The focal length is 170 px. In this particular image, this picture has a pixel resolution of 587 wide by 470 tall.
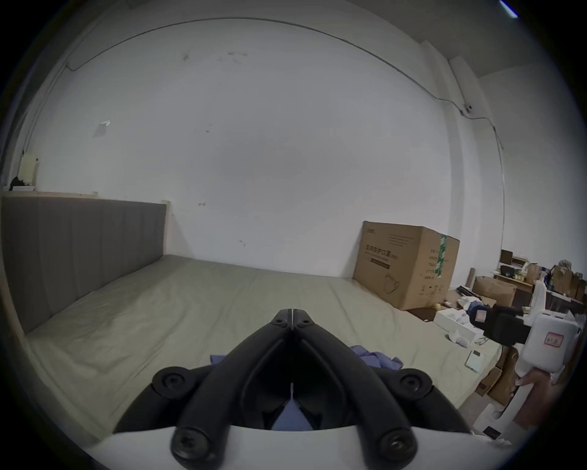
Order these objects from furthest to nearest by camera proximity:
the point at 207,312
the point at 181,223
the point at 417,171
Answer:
1. the point at 417,171
2. the point at 181,223
3. the point at 207,312

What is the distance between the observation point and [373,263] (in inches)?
46.63

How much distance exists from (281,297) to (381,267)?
72.2 cm

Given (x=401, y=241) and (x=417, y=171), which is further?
(x=417, y=171)

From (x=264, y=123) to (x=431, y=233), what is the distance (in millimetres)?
1356

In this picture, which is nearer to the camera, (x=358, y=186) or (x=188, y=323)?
(x=188, y=323)

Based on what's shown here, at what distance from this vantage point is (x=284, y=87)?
1103 mm

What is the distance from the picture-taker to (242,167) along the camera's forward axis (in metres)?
1.13

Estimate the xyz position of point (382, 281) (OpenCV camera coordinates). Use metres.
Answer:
(0.593, 0.307, 1.039)

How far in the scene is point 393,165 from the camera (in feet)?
4.47

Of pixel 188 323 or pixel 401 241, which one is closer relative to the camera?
pixel 188 323

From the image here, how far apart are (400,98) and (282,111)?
57.37 inches

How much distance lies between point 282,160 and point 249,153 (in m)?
0.24

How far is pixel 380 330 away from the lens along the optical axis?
1.965ft

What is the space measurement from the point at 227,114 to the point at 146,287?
1.25 meters

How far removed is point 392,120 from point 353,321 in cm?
183.3

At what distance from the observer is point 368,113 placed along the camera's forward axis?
1.27 meters

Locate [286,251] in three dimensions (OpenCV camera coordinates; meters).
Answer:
(-0.050, 0.116, 1.264)

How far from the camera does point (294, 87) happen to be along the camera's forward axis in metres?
1.12

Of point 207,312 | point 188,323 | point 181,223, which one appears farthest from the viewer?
point 181,223

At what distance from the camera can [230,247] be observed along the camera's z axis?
117.3 centimetres

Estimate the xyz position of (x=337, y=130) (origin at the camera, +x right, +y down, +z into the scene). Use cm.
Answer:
(36.5, -87.3, 123.8)

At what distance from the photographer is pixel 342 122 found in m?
1.24
